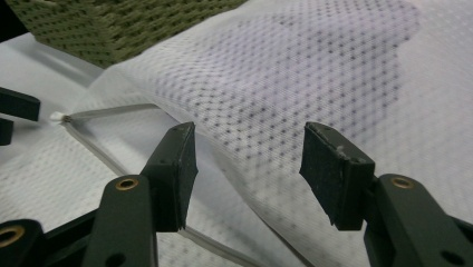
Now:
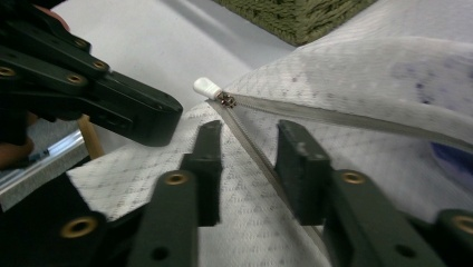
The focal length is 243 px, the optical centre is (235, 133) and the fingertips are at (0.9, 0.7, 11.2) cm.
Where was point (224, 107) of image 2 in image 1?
[65, 123]
